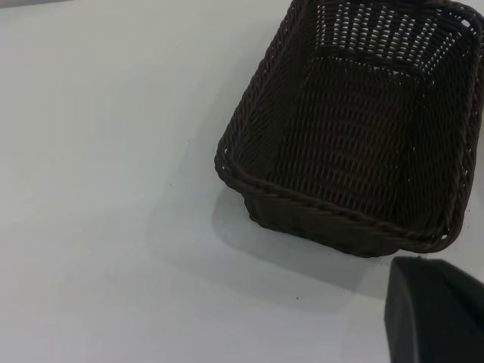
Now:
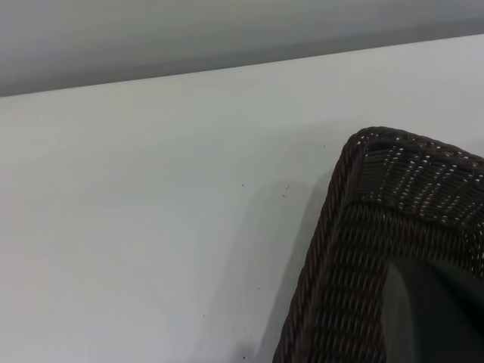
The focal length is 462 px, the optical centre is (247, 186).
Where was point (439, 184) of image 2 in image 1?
[390, 16]
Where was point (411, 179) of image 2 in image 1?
[367, 15]
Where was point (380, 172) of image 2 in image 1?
[339, 10]
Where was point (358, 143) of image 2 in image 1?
out of view
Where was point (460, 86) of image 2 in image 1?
out of view
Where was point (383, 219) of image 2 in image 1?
[346, 60]
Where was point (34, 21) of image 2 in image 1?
out of view
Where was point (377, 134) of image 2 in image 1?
out of view
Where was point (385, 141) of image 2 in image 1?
out of view
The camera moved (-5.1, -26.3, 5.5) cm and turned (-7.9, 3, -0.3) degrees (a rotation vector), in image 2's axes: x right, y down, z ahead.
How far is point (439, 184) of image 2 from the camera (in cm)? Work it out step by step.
Match in image 1: (390, 16)
Lens distortion: small
With the camera's turn undone = (390, 16) rotated by (7.9, -3, 0.3) degrees = (373, -57)
Parallax in y = -57 - 184 = -241 px
Pixels from centre = -57 - 186 = -243 px
Depth = (focal length * move down - pixels from centre * move ahead) / parallax = (462 * (-26.3) - (-243) * 5.5) / (-241) = (-12150.6 - (-1336.5)) / (-241) = -10814.1 / (-241) = 44.9 cm
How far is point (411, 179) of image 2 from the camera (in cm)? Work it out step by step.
Match in image 1: (367, 15)
Lens distortion: small
With the camera's turn undone = (367, 15) rotated by (7.9, -3, 0.3) degrees = (349, -58)
Parallax in y = -58 - 179 = -237 px
Pixels from centre = -58 - 186 = -244 px
Depth = (focal length * move down - pixels from centre * move ahead) / parallax = (462 * (-26.3) - (-244) * 5.5) / (-237) = (-12150.6 - (-1342)) / (-237) = -10808.6 / (-237) = 45.6 cm
